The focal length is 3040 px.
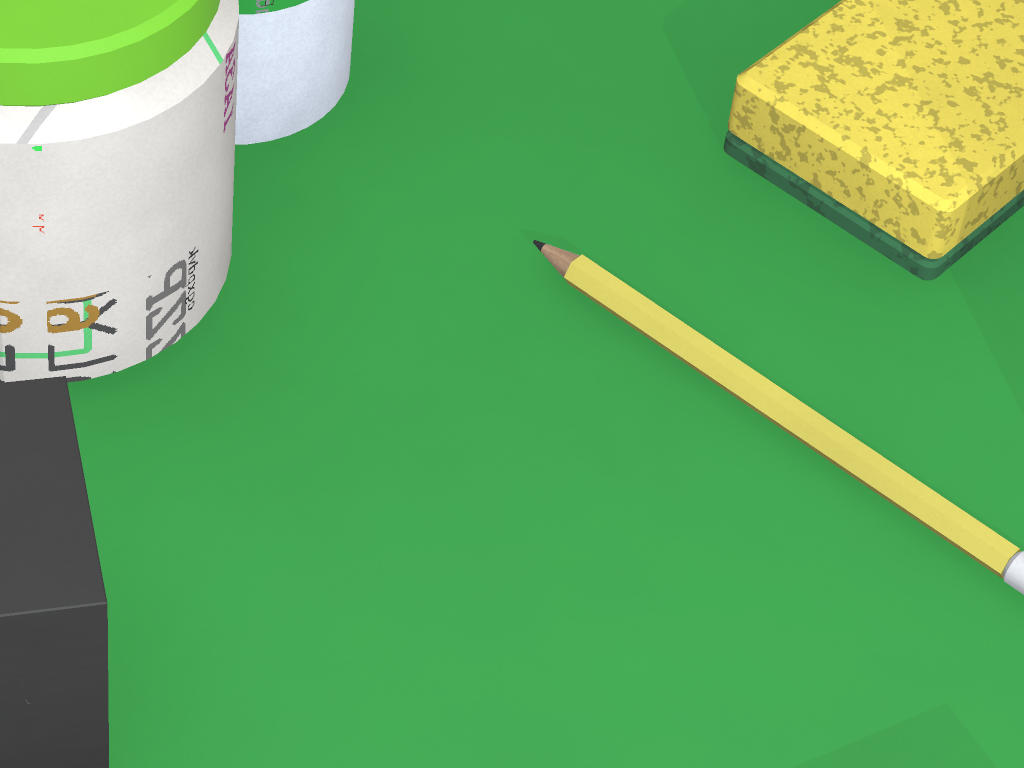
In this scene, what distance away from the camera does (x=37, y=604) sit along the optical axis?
1.796ft

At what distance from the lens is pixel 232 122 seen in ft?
2.131

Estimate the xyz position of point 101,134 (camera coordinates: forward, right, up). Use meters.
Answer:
(0.606, -0.082, 0.050)

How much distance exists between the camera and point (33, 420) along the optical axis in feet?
1.896

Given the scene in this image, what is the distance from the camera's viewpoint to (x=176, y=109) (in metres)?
0.615

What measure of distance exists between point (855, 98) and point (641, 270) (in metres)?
0.066

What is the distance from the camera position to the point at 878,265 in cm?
71.1

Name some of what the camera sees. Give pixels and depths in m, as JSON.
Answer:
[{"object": "pencil", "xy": [791, 415], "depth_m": 0.666}]

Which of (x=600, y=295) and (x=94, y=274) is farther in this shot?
(x=600, y=295)

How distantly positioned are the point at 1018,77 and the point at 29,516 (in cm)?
28.3

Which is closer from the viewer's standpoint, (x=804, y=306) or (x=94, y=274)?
(x=94, y=274)

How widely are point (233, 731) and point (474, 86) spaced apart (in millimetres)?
204

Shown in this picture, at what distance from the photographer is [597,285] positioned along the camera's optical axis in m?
0.689

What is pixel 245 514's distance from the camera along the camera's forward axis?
2.105ft

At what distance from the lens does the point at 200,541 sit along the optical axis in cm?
63.5

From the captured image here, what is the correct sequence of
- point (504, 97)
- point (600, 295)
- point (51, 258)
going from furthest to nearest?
point (504, 97) → point (600, 295) → point (51, 258)

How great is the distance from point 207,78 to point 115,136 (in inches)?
0.97

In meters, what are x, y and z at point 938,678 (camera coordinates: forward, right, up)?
(0.628, 0.088, -0.061)
